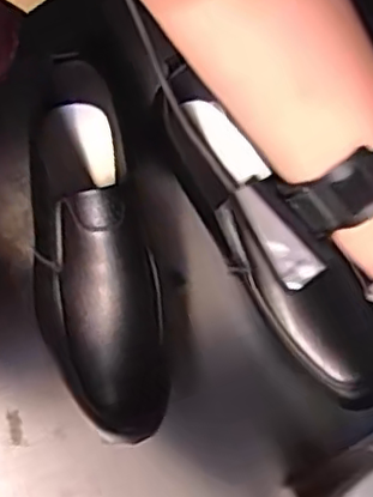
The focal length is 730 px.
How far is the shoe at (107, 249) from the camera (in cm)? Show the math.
Edge pixels: (75, 54), (114, 440)
Physical size parallel to the image plane ≈ 29.8 cm
Apparent size = √((114 - 75)² + (440 - 54)²) = 388 px
Distance = focal length · physical size / apparent size = 730 · 29.8 / 388 = 56.1 cm
